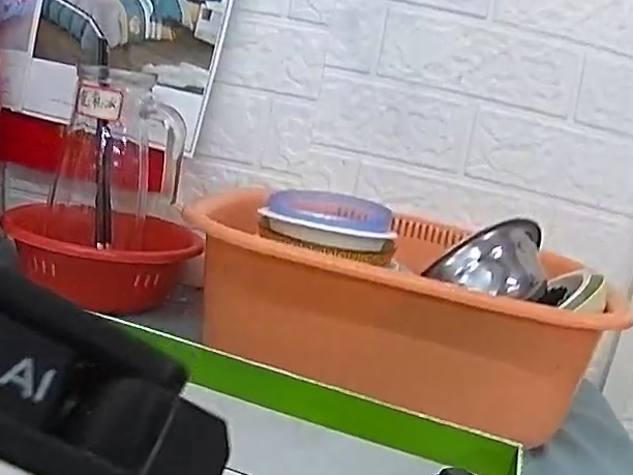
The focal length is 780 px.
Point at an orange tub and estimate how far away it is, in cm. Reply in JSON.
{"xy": [498, 365], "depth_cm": 44.3}
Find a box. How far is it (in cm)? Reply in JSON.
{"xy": [320, 459], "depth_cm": 38.4}
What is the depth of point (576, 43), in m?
0.60
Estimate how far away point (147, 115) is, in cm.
62.1
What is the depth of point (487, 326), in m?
0.43
